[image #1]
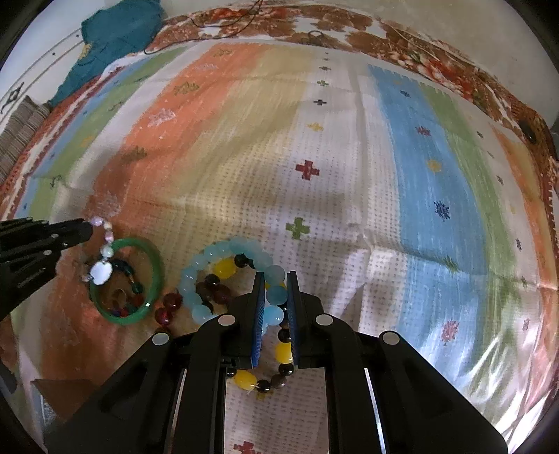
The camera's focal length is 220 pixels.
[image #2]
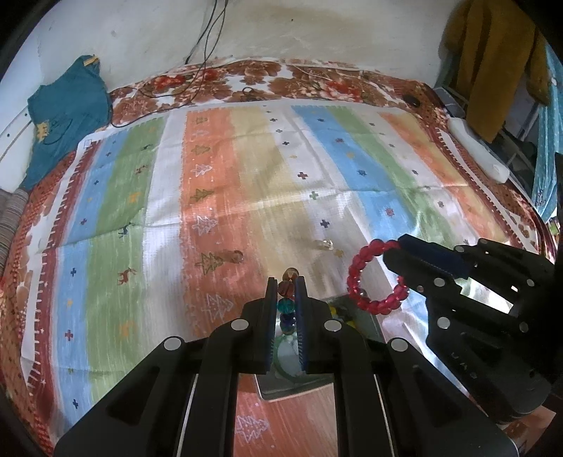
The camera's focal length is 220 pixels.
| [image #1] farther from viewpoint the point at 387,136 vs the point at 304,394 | point at 387,136 |
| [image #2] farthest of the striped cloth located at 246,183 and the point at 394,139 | point at 394,139 |
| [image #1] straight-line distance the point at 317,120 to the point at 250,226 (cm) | 13.7 |
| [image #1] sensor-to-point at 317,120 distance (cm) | 20.4 |
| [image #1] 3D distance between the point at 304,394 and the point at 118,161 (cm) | 28.2 |
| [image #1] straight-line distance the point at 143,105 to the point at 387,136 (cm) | 32.8 |
